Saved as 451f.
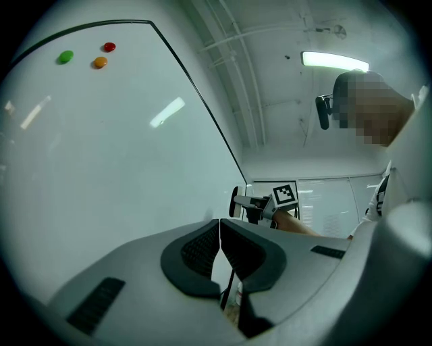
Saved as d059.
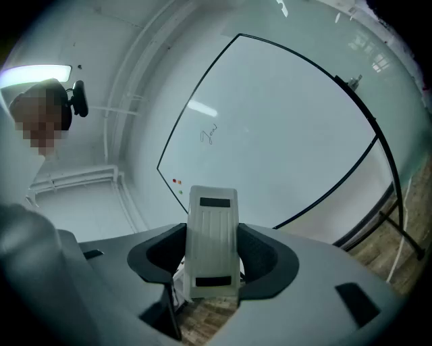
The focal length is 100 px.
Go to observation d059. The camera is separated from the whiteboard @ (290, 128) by 0.34 m.
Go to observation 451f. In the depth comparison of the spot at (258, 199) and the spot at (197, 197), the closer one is the spot at (258, 199).
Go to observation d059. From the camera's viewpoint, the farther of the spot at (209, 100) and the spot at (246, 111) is the spot at (209, 100).
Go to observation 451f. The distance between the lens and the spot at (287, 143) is 2.41 m.
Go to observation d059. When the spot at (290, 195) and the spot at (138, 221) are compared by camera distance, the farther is the spot at (138, 221).
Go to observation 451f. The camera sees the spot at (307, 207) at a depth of 1.55 m.
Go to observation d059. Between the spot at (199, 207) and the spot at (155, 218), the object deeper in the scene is the spot at (155, 218).
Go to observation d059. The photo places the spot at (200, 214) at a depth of 0.10 m.
